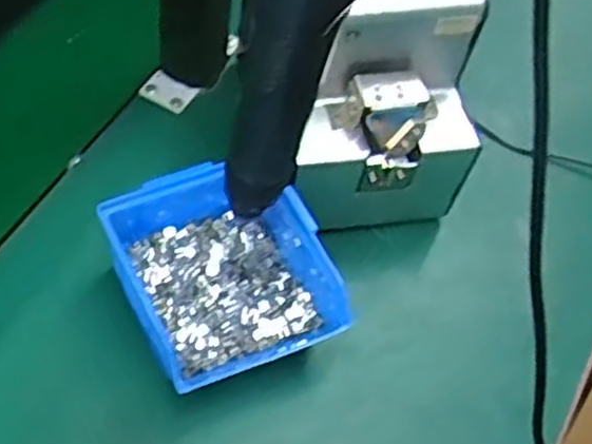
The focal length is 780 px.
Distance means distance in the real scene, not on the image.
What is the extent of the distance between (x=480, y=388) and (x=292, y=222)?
0.163 metres

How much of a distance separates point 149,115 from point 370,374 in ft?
0.940

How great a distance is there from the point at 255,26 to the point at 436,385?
29.1cm

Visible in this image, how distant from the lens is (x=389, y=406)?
1.674 ft

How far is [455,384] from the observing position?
1.711ft

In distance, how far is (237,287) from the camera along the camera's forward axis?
529mm

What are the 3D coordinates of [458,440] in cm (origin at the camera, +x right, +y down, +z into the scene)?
(10.2, 13.9, 50.0)

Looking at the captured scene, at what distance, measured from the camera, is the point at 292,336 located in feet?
1.667

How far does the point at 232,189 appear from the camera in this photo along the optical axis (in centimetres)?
39.9

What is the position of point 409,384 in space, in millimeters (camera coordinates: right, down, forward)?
(73, 107, 515)

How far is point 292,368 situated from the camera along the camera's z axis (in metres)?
0.521

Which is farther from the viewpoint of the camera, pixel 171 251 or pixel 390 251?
pixel 390 251

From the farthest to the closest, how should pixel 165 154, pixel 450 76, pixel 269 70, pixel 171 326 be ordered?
pixel 165 154 → pixel 450 76 → pixel 171 326 → pixel 269 70

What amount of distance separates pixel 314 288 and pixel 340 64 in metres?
0.151

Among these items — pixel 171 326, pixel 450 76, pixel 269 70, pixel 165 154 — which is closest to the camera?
pixel 269 70

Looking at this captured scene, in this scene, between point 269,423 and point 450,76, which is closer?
point 269,423

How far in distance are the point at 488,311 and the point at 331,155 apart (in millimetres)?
158

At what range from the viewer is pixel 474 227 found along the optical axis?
2.032ft

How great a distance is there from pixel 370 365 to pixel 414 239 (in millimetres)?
125

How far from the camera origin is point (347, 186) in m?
0.564

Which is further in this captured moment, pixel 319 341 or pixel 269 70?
pixel 319 341

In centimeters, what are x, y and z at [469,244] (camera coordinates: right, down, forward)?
(12.7, 1.9, 61.3)

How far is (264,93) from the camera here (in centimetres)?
33.6
